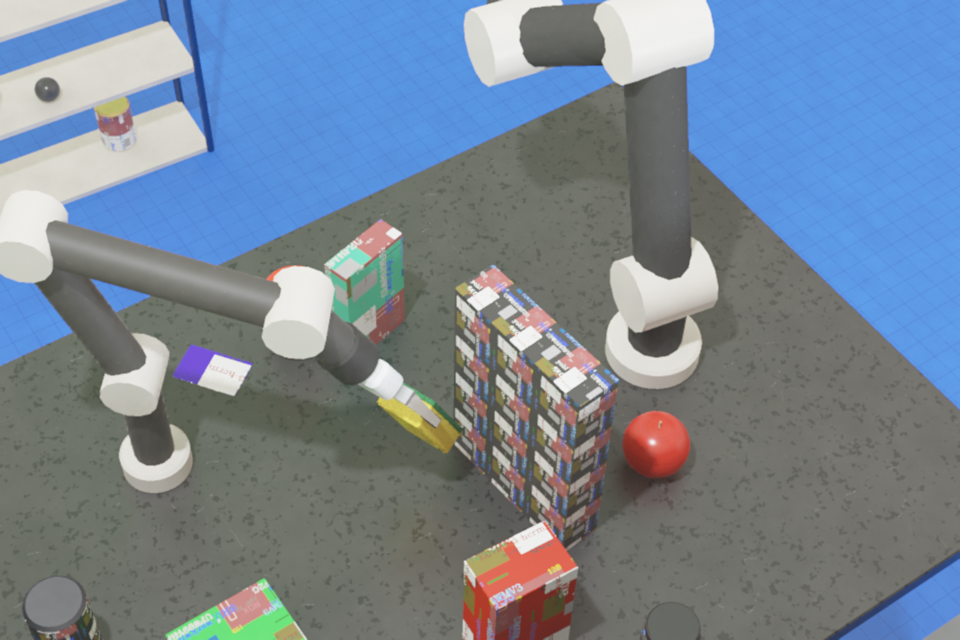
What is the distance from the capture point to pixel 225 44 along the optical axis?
3.582 metres

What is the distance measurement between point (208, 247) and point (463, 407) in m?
1.497

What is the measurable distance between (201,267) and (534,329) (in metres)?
0.351

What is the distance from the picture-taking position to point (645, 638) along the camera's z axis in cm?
160.4

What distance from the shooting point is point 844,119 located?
346.7 centimetres

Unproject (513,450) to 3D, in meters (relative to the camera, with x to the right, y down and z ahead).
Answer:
(0.038, 0.148, 1.769)

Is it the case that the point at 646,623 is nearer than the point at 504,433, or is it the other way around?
the point at 646,623

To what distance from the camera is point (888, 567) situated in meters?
1.807

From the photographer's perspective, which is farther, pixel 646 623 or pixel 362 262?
pixel 362 262

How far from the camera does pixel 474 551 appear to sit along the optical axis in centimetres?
180.9

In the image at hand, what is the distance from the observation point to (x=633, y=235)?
6.032 ft

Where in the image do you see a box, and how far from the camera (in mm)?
(531, 406), 1671 mm

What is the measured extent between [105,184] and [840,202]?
5.095ft

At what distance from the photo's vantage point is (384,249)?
6.154 ft

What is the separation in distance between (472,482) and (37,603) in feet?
1.718

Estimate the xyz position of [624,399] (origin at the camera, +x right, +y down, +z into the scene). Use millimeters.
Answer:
(180, 99, 1949)

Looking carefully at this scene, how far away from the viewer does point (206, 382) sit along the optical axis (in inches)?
76.84

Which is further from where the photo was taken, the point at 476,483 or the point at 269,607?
the point at 476,483
